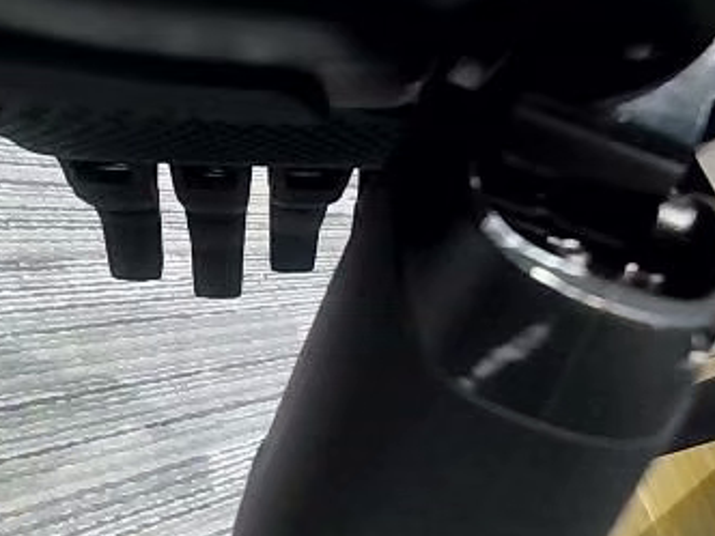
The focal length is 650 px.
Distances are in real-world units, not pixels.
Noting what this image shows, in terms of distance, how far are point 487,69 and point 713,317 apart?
2.8 centimetres

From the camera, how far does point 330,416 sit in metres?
0.063

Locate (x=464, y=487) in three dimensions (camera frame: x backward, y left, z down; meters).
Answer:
(-0.057, -0.009, 0.019)

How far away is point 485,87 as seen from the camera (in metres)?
0.062

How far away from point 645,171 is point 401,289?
0.078 feet

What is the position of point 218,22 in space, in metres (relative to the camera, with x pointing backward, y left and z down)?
(-0.052, 0.011, -0.020)

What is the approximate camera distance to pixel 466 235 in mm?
54

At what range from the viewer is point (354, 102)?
0.064 meters

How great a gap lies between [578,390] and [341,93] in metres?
0.033

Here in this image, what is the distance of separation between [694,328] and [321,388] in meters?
0.033

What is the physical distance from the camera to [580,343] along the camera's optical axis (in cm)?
5.3

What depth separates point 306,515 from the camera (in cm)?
6.4

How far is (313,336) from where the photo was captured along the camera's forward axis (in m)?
0.070

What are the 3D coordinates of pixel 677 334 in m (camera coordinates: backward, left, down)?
(-0.054, -0.025, 0.005)

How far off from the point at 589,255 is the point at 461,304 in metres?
0.012

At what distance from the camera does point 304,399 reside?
0.219 feet

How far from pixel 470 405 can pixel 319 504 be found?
0.76 inches

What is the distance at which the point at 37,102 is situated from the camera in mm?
60
